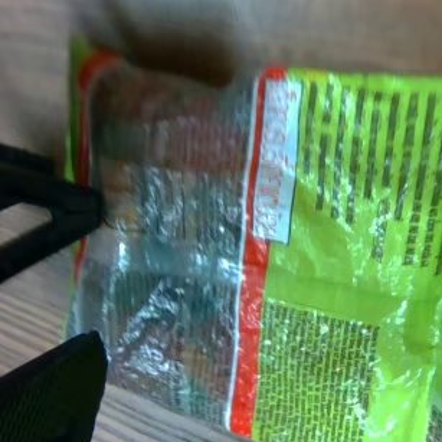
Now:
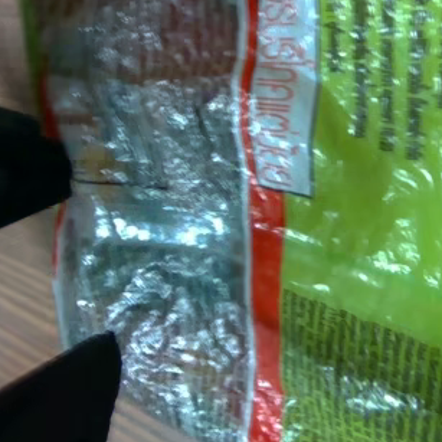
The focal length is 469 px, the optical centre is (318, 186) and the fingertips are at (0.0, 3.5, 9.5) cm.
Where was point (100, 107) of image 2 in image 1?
[144, 182]
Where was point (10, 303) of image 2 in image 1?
[7, 336]
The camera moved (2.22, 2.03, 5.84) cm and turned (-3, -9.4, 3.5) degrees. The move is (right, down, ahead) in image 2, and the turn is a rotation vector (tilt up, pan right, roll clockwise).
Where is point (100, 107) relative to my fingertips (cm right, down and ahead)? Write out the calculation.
In image 1: (144, 182)
Lens distortion: small
Without the rotation = (144, 182) rotated by (3, 9.4, -3.5) degrees = (226, 166)
Parallax in x = 226 - 100 = 126 px
Pixels from centre = 226 - 318 = -92 px
Depth = (focal length * move right - pixels from centre * move ahead) / parallax = (469 * 2.22 - (-92) * 5.84) / 126 = (1041.18 - (-537.28)) / 126 = 1578.46 / 126 = 12.5 cm
Right of the camera = (x - centre x) * depth / focal length = (100 - 318) * 12.5 / 469 = -5.8 cm
Down from the camera = (y - centre y) * depth / focal length = (107 - 186) * 12.5 / 469 = -2.1 cm
Offset = (right, down, depth) - fingertips = (-5.8, -2.1, 12.5) - (0.0, 3.5, 9.5) = (-5.8, -5.6, 3.0) cm
Would closing now pinch that exact spot? no
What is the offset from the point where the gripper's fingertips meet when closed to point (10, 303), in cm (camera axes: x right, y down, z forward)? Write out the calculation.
In image 1: (7, 336)
Lens distortion: small
Without the rotation = (7, 336) rotated by (3, 9.4, -3.5) degrees = (119, 312)
Parallax in x = 119 - 10 = 109 px
Pixels from centre = 119 - 318 = -199 px
Depth = (focal length * move right - pixels from centre * move ahead) / parallax = (469 * 2.22 - (-199) * 5.84) / 109 = (1041.18 - (-1162.16)) / 109 = 2203.34 / 109 = 20.2 cm
Right of the camera = (x - centre x) * depth / focal length = (10 - 318) * 20.2 / 469 = -13.3 cm
Down from the camera = (y - centre y) * depth / focal length = (303 - 186) * 20.2 / 469 = 5.0 cm
Offset = (right, down, depth) - fingertips = (-13.3, 5.0, 20.2) - (0.0, 3.5, 9.5) = (-13.3, 1.5, 10.7) cm
Would closing now pinch that exact spot? no
